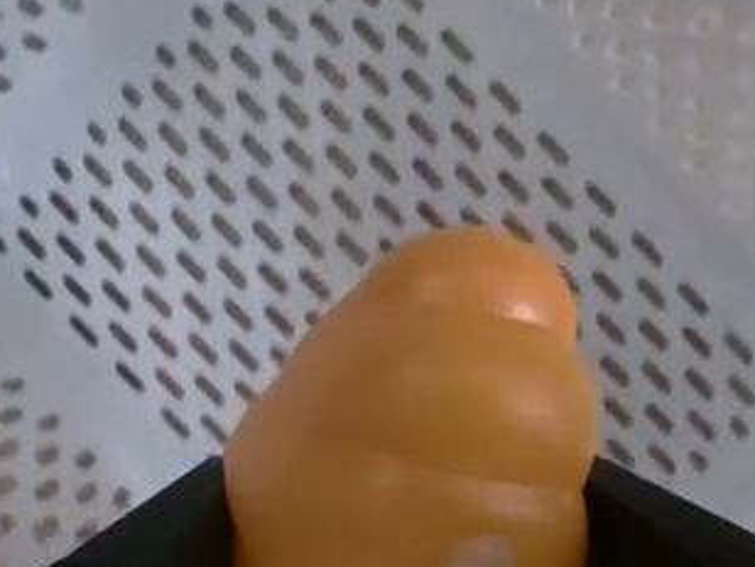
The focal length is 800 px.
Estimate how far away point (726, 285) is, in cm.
16.7
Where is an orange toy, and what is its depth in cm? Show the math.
Pixel: (410, 447)
Endpoints: (230, 507), (590, 464)
Size in pixels = √((590 − 230)² + (507 − 464)²) = 363 px
Actual size ≈ 4.1 cm
Depth = focal length × actual size / size in pixels = 800 × 4.1 / 363 = 9.0 cm
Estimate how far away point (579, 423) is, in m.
0.09
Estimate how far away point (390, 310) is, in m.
0.09
